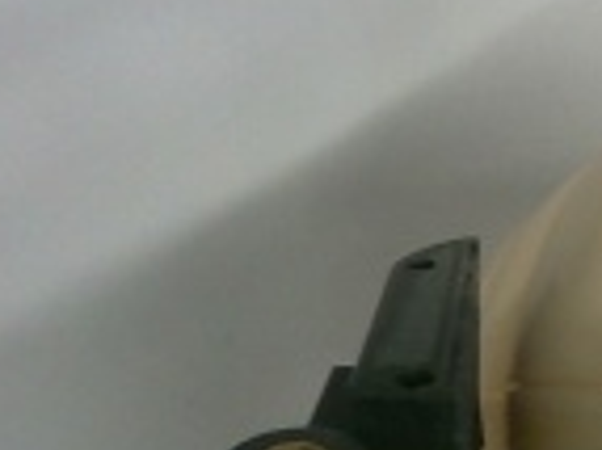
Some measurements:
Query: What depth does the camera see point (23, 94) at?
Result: 19.4 cm
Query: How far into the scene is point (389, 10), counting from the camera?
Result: 19.7 cm
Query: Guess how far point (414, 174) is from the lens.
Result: 19.0 cm
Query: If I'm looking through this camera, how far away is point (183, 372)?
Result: 18.3 cm
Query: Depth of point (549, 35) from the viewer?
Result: 19.5 cm
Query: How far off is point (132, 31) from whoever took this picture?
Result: 19.6 cm
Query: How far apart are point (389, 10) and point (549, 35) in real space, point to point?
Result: 3.5 cm
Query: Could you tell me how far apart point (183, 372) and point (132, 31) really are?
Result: 6.8 cm
